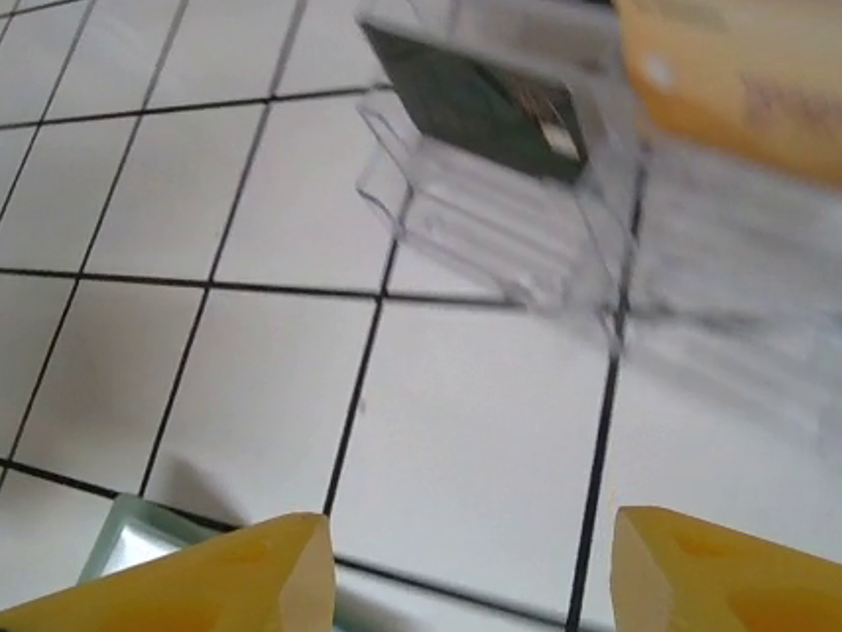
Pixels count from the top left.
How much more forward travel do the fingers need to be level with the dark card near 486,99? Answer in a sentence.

The dark card near 486,99 lies ahead of the gripper tips, along the gripper axis, by 17.3 cm.

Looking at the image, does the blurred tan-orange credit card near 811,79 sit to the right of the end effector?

yep

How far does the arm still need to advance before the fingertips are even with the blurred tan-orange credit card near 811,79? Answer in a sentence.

Only counting the approach direction, the blurred tan-orange credit card near 811,79 is forward of the fingertip plane by 10.5 cm.

